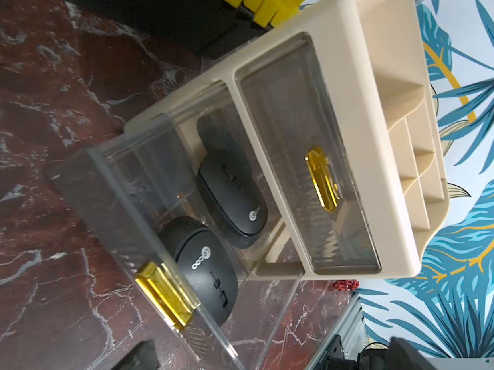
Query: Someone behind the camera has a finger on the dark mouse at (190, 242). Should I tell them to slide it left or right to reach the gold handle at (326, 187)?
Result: right
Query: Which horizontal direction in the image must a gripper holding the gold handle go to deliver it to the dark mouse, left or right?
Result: left
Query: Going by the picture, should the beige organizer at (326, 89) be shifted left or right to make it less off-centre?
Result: left
